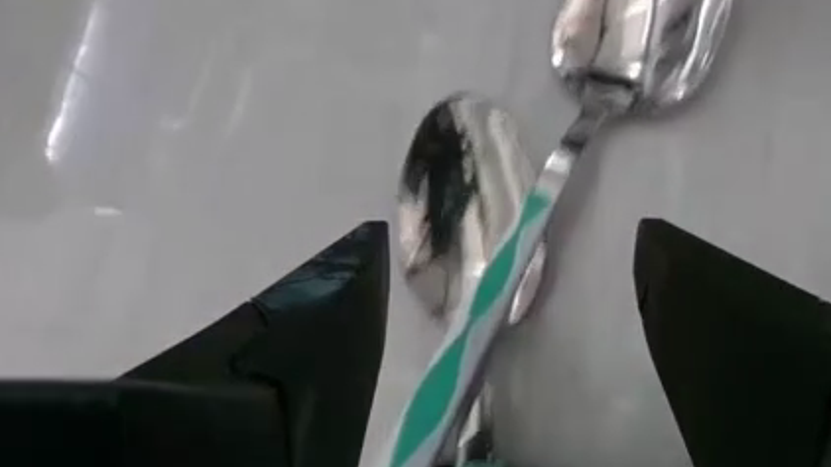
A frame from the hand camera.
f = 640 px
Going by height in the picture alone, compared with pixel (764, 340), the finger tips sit higher.
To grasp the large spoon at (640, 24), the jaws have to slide right.
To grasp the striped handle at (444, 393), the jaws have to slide left.
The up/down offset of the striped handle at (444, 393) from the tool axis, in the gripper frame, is 4.8 cm down.
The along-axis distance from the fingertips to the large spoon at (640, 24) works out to 6.3 cm.
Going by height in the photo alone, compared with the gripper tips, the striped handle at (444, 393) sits lower.
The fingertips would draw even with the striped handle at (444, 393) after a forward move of 2.1 cm.
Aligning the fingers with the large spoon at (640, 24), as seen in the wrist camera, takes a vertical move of 2.9 cm up.
